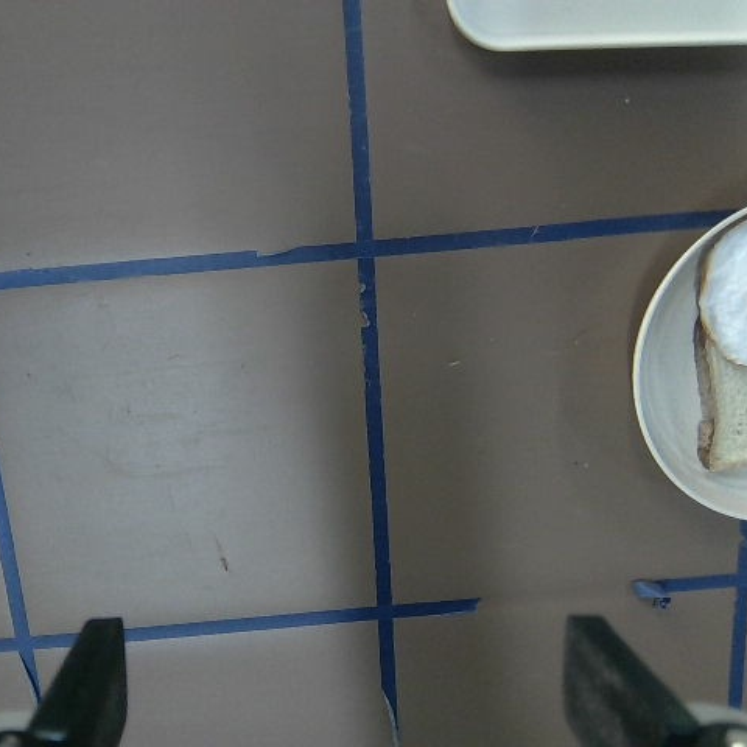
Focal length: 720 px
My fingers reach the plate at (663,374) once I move 217 mm to the right, 29 mm up and 277 mm forward.
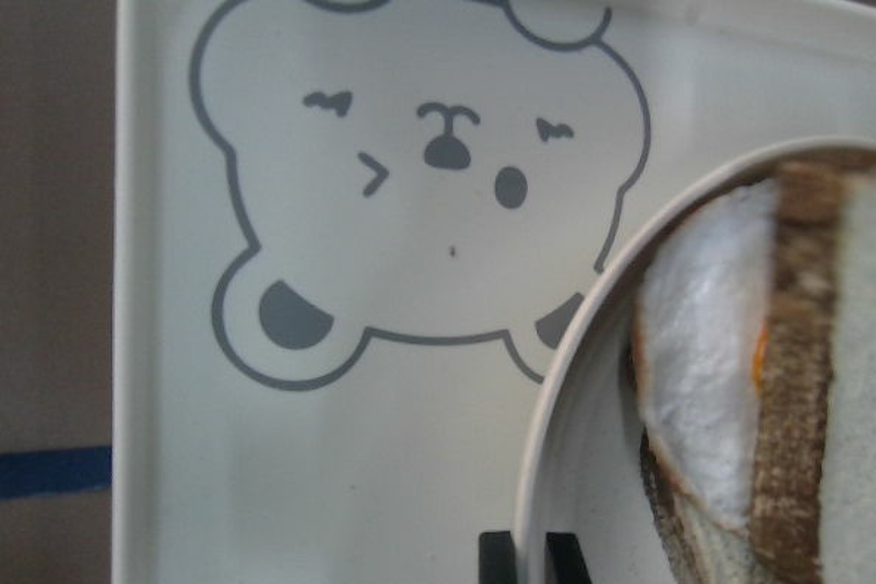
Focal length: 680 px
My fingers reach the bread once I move 73 mm to the right, 2 mm up and 4 mm forward.
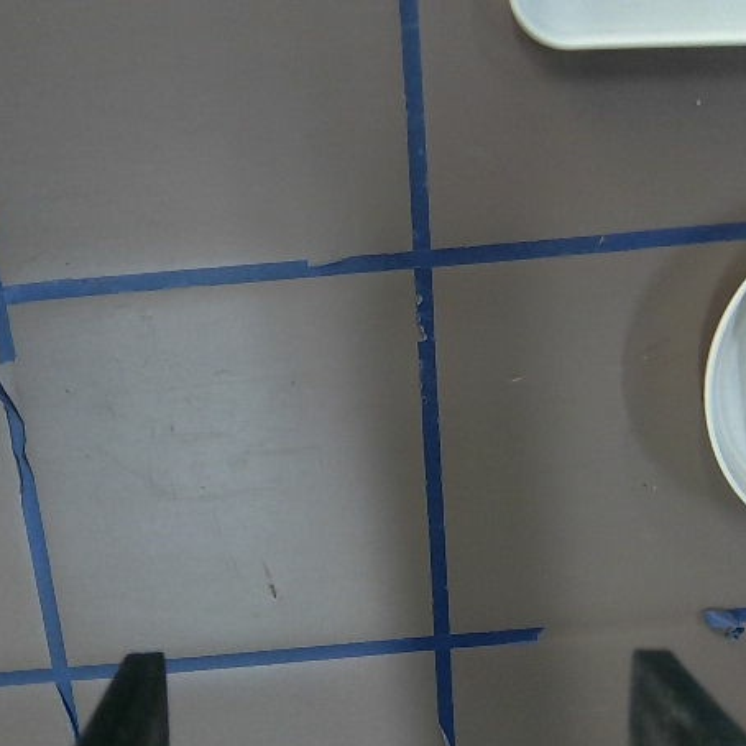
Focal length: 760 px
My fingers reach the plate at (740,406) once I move 221 mm to the right, 23 mm up and 279 mm forward.
